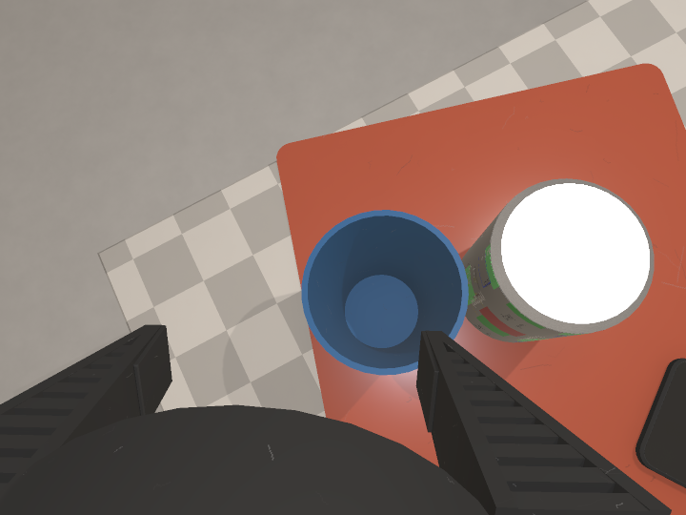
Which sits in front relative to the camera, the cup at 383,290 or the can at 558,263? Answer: can
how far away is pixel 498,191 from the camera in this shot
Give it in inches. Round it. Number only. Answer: 13
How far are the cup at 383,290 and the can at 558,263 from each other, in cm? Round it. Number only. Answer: 13
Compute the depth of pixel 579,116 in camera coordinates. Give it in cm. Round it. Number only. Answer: 35
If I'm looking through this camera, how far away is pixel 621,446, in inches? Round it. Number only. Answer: 12
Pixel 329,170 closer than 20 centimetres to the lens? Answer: No
